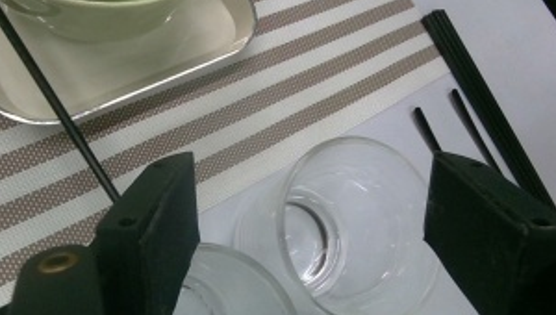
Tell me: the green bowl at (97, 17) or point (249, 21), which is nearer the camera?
the green bowl at (97, 17)

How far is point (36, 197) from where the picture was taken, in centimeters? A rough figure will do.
19 cm

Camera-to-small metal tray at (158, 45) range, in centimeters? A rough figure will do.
23 cm

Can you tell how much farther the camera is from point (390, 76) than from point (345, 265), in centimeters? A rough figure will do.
5 cm

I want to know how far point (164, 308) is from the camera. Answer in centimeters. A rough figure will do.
7 cm

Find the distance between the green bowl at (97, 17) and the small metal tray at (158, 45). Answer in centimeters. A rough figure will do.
7 cm

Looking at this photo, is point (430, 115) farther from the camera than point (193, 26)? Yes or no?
yes

